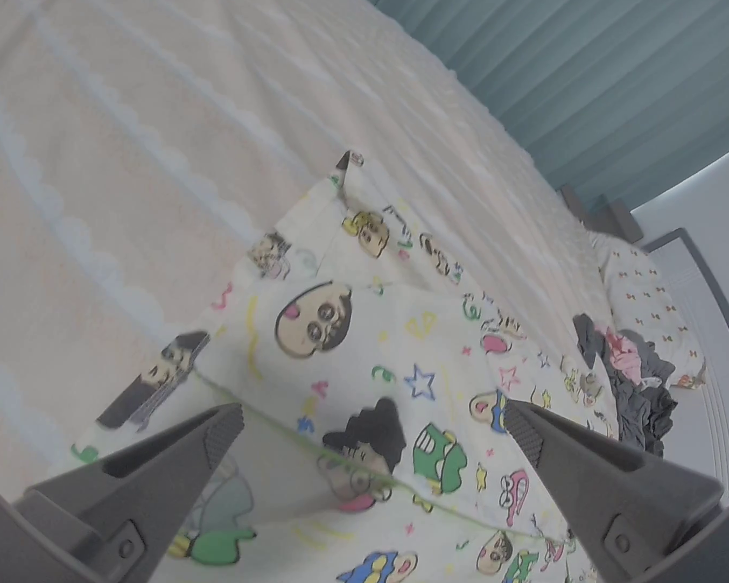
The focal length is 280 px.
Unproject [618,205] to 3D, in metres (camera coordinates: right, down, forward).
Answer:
(1.435, -0.456, 1.175)

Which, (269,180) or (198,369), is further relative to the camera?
(269,180)

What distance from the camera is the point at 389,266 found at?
0.726 ft

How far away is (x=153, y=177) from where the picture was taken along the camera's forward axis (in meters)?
0.138

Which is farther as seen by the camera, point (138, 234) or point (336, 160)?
point (336, 160)

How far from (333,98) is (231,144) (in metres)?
0.159

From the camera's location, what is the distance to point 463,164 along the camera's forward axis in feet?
1.367

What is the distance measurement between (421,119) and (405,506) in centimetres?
48.5

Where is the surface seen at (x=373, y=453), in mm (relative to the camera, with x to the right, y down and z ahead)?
(5, 94, 151)

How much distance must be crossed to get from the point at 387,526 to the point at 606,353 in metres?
0.646

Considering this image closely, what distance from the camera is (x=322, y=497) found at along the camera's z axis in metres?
0.128

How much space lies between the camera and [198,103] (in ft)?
0.568

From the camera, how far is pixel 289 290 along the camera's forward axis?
0.530ft

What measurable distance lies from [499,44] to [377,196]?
1.261 m

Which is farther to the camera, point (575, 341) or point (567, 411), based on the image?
point (575, 341)

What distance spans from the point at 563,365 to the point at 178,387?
45.8 centimetres

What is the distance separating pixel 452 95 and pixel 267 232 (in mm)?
688

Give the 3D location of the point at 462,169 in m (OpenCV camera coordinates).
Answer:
(0.155, -0.191, 0.403)

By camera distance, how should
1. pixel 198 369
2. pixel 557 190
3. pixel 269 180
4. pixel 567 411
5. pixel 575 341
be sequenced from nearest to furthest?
1. pixel 198 369
2. pixel 269 180
3. pixel 567 411
4. pixel 575 341
5. pixel 557 190

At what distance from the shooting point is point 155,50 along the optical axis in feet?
0.530

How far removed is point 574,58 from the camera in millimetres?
754

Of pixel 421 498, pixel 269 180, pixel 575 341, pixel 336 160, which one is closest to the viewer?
pixel 421 498

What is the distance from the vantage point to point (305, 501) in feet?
0.403
